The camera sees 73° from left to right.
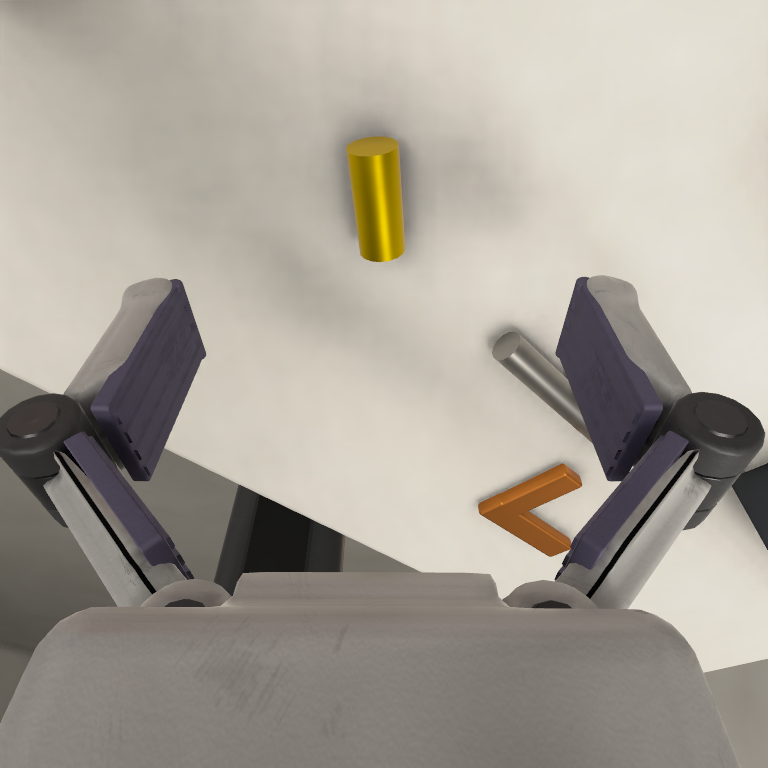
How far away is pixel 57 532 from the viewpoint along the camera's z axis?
79.46 inches

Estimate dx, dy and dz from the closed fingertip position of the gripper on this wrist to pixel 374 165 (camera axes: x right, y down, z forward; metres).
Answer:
(-0.002, -0.046, 0.016)

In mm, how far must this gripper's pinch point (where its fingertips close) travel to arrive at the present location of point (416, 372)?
99

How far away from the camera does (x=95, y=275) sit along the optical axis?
19.8 centimetres

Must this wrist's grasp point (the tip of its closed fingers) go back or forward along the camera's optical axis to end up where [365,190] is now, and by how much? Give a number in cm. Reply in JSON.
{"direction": "forward", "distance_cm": 2.2}

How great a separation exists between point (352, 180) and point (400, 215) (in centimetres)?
1.9

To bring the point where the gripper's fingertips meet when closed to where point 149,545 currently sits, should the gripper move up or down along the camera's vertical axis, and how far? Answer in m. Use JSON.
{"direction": "down", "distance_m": 0.042}

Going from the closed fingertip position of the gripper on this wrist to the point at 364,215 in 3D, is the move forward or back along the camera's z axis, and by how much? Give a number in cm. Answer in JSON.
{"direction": "forward", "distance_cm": 2.9}

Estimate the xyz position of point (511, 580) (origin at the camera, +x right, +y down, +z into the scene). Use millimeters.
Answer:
(93, 144, 377)

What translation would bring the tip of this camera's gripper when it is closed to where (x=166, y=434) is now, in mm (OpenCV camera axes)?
(-49, 30, -17)

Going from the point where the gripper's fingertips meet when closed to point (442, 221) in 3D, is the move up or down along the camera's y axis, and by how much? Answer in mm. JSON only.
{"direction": "up", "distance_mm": 39}

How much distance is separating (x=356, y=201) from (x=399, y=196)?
0.014 m

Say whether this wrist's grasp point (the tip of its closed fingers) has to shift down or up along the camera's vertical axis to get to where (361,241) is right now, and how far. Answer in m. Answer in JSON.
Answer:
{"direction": "up", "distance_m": 0.030}

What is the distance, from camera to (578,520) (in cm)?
31.8

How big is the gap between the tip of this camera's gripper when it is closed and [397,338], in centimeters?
8.3

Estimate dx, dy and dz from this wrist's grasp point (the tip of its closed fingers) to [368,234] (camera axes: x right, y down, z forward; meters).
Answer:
(-0.004, -0.031, 0.033)

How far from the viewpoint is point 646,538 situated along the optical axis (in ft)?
0.269

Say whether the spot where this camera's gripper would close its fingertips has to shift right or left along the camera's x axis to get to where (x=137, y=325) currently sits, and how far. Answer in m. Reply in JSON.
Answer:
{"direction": "left", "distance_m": 0.053}

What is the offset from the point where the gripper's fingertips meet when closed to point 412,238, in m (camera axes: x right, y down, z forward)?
(0.012, -0.034, 0.050)

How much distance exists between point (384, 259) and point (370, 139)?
0.121 ft
